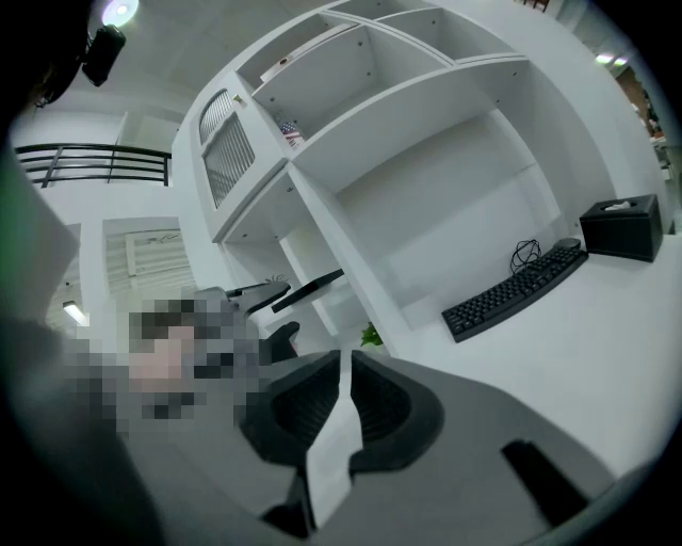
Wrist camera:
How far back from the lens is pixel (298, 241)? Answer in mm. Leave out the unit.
632
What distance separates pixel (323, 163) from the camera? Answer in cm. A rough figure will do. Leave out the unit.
32
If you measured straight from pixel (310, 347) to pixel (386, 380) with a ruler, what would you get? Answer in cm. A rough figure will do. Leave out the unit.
44
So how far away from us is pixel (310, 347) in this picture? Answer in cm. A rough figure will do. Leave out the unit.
45
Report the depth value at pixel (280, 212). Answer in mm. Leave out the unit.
399
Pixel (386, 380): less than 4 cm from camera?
No
